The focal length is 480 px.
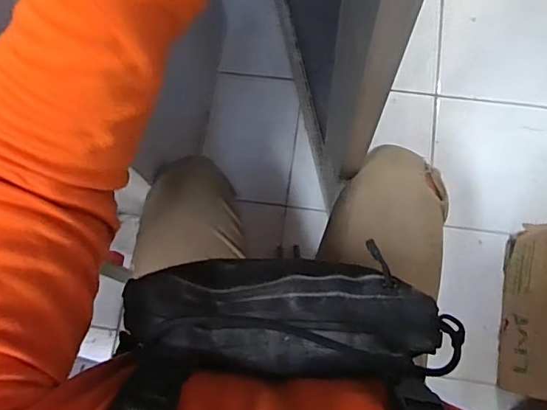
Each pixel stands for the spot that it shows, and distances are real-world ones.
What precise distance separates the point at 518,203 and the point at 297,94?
1.764 ft

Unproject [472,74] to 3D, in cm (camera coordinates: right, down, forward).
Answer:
(47.3, -31.0, 111.5)

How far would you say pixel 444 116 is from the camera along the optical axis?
1.049 metres

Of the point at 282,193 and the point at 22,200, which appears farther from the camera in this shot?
the point at 282,193

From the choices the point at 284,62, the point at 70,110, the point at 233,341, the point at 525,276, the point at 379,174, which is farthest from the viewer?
the point at 284,62

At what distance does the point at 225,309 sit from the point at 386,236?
322mm

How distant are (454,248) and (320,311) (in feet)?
2.307

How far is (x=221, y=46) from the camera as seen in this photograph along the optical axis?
1098mm

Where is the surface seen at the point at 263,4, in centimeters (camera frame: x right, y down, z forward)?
(-2.4, -47.3, 112.0)

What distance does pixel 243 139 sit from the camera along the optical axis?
3.437ft

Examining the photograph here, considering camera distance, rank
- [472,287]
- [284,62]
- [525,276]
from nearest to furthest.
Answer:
[525,276]
[472,287]
[284,62]

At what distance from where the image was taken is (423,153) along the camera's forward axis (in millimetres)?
1020

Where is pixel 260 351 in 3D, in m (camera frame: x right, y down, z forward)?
(-0.009, 0.105, 0.340)

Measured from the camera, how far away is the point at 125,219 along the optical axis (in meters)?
0.998

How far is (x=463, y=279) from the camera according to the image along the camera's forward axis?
3.157 ft

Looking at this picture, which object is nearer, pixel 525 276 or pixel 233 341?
pixel 233 341

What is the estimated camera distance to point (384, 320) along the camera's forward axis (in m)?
0.356

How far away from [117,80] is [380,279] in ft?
0.774

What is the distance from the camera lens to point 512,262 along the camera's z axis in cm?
90.8

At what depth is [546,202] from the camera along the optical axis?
3.232ft

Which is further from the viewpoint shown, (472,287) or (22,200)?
(472,287)

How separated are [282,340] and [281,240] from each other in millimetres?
643

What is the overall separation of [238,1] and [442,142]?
58.0cm
